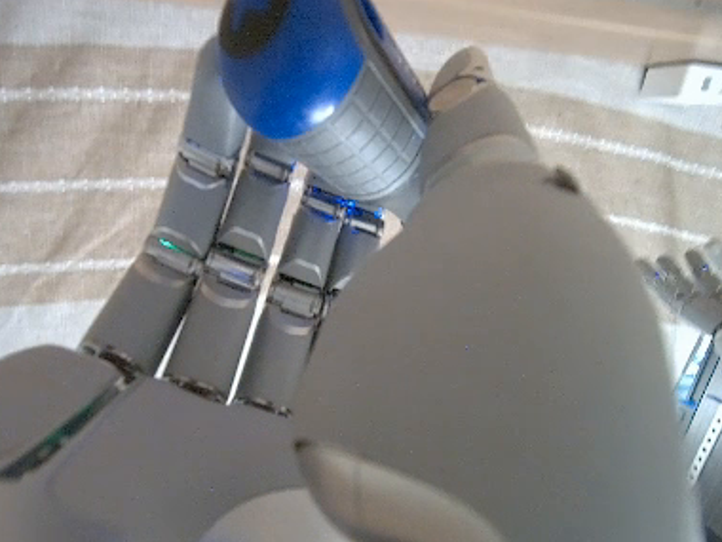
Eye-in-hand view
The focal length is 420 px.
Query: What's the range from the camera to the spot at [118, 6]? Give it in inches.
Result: 12.3 inches
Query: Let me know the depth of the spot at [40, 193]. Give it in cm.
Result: 42.3 centimetres
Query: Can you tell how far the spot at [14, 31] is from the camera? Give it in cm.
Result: 35.4 centimetres
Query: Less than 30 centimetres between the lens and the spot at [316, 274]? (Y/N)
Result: Y
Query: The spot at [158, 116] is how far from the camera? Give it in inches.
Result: 17.0 inches
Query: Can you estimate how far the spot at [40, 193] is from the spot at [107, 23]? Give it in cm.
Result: 19.4 centimetres
